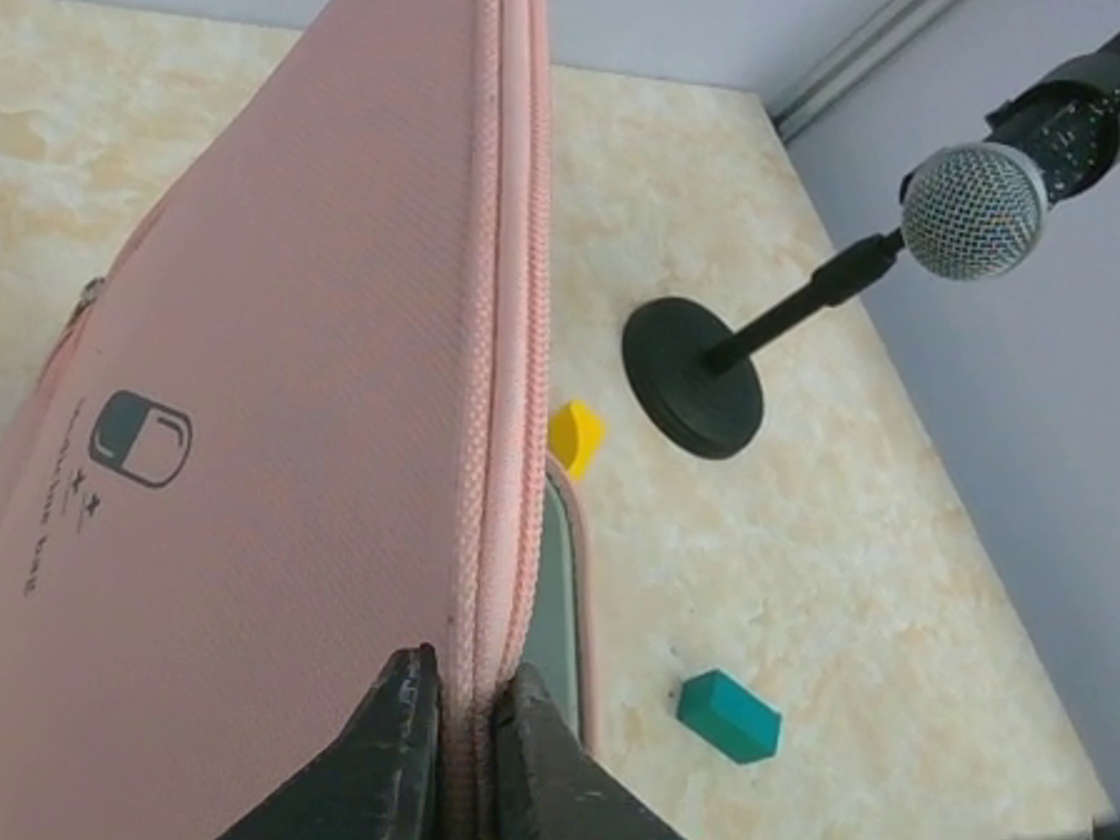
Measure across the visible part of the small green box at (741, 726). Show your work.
Real size ≈ 5.7 cm
Opposite edges: (685, 684), (773, 750)
Size in pixels = √((773 - 685)² + (750 - 684)²) = 110 px
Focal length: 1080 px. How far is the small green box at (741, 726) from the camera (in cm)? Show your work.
Depth = focal length · real size / size in pixels = 1080 · 5.7 / 110 = 56.0 cm
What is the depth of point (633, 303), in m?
0.69
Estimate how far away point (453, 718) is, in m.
0.13
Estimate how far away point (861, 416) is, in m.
0.80
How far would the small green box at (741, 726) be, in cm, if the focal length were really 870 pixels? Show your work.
Depth = focal length · real size / size in pixels = 870 · 5.7 / 110 = 45.1 cm
